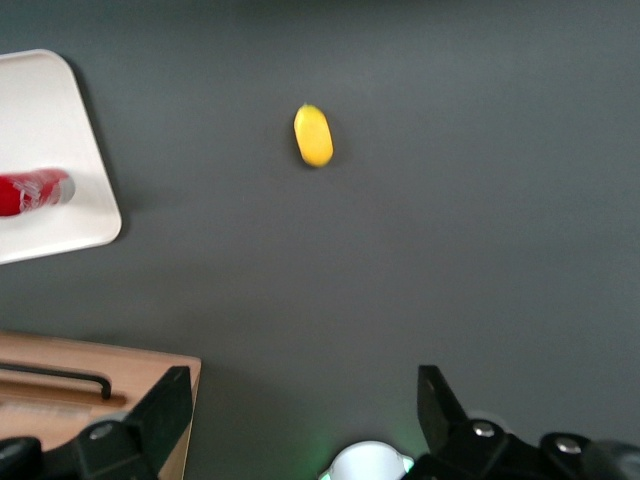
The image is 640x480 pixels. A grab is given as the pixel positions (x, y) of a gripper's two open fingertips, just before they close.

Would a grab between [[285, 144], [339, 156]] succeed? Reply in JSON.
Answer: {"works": true}

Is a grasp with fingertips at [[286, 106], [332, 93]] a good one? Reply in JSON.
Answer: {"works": false, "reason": "slips"}

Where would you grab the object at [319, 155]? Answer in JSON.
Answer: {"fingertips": [[289, 142], [334, 131]]}

